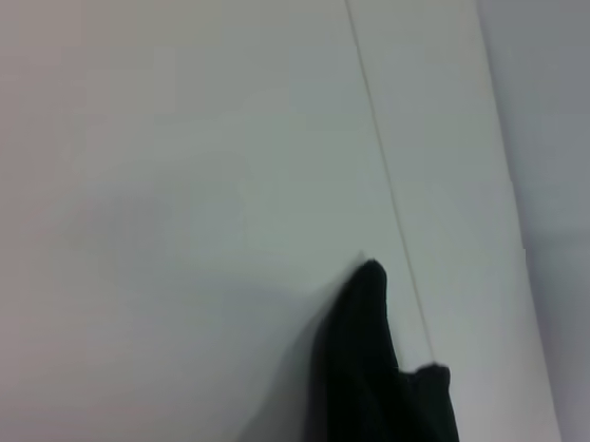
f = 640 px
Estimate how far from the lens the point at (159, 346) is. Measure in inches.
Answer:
Roughly 6.4 in
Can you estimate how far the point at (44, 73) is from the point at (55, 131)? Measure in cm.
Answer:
Roughly 1.3 cm
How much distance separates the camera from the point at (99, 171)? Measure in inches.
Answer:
Roughly 6.0 in
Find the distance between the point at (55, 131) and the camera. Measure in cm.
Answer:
Roughly 14.2 cm
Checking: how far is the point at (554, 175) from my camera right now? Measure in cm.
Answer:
Roughly 89.1 cm
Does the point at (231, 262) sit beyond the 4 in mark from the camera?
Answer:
Yes
